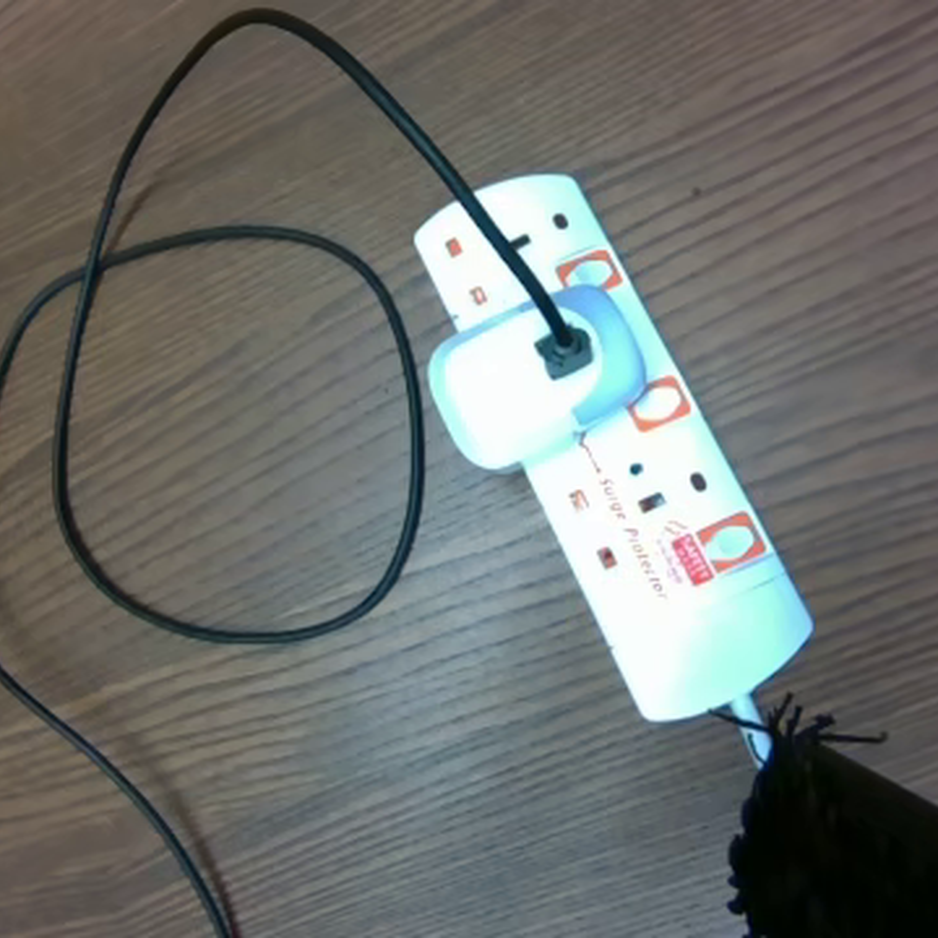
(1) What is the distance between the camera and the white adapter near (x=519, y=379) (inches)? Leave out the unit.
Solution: 11.1
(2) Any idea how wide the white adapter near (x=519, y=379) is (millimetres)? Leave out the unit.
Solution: 47
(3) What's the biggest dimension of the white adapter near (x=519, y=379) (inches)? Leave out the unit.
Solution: 2.7
